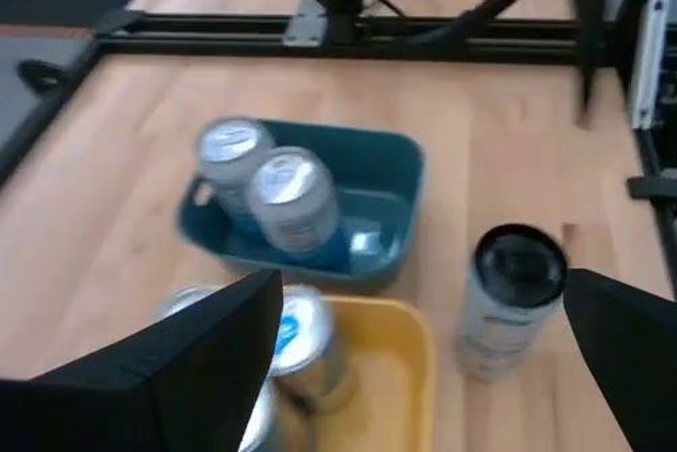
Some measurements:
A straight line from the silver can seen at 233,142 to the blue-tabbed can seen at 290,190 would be 3.0 inches long.
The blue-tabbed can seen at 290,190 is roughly 2.5 inches across.
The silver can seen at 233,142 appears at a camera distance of 14.1 inches.
